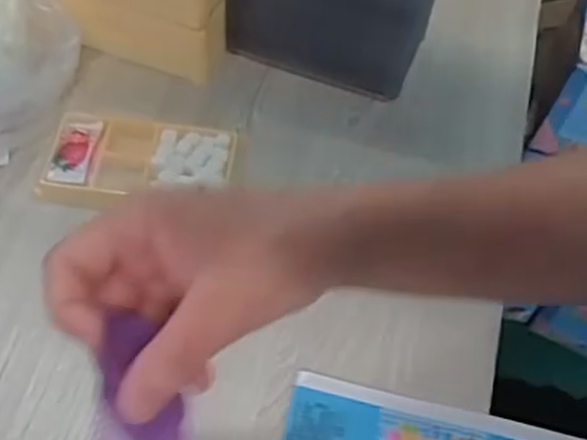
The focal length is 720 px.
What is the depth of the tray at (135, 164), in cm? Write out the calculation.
Edges: (47, 159), (232, 172)
True size: about 12.8 cm
Apparent size = sqrt((232 - 47)^2 + (172 - 159)^2) = 185 px
Distance from the camera = focal length * true size / apparent size = 720 * 12.8 / 185 = 49.8 cm
